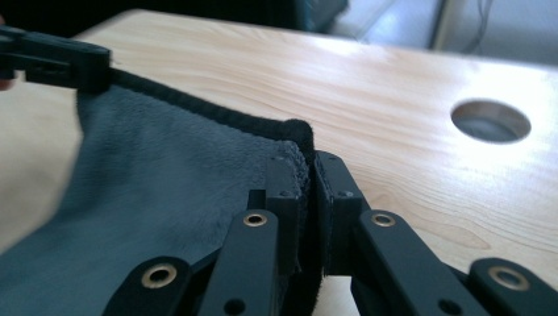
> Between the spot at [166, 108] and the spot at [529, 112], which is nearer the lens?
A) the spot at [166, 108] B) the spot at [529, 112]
A
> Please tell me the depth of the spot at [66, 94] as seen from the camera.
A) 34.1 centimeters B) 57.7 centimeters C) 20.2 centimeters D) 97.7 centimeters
A
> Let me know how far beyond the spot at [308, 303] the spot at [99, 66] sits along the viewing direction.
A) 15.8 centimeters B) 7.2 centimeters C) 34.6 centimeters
B
